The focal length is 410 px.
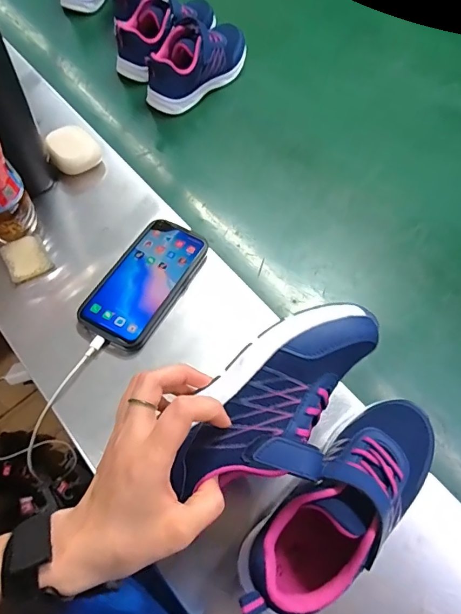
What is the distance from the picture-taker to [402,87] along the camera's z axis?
710 mm

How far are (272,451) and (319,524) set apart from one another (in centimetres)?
10.2

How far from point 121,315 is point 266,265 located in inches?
7.47

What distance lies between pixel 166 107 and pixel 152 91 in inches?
1.17

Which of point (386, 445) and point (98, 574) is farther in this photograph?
point (386, 445)

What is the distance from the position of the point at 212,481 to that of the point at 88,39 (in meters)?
0.832

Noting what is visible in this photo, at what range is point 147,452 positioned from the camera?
0.823 ft

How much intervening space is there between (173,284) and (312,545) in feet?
0.928

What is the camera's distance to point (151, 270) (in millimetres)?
466

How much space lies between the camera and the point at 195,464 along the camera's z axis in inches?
11.52

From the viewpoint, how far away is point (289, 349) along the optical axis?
0.982 ft

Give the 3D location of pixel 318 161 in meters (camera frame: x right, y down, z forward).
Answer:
(0.132, -0.218, 0.620)

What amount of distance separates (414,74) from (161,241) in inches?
22.99

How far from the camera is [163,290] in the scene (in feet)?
1.488

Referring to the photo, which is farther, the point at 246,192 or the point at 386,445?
the point at 246,192

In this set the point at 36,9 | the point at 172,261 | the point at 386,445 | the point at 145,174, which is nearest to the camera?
the point at 386,445

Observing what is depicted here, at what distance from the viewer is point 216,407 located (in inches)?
10.50

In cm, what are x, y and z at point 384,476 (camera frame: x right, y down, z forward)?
(12.2, 13.5, 33.0)

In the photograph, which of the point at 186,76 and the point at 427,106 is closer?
the point at 186,76

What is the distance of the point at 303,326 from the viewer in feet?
0.988

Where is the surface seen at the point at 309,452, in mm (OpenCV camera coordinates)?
(57, 105, 300)

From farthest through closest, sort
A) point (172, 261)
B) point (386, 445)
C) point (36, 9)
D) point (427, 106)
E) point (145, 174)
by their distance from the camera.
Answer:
point (36, 9) > point (427, 106) > point (145, 174) > point (172, 261) > point (386, 445)

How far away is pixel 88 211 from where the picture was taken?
1.948 feet
